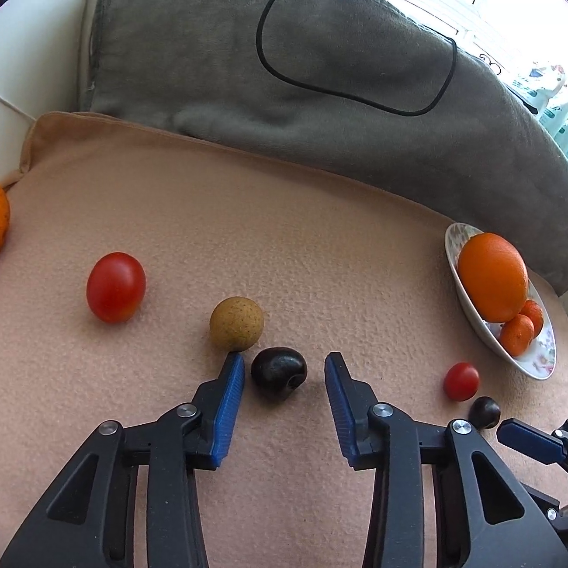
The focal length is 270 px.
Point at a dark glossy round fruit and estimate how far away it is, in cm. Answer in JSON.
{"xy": [279, 372], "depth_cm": 10.8}
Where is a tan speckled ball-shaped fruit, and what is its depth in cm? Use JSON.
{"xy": [237, 323], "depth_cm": 11.4}
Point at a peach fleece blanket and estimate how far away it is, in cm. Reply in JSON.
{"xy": [290, 227], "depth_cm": 18.6}
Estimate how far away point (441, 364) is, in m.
0.154
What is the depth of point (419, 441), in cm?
6.6
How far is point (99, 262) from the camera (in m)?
0.101
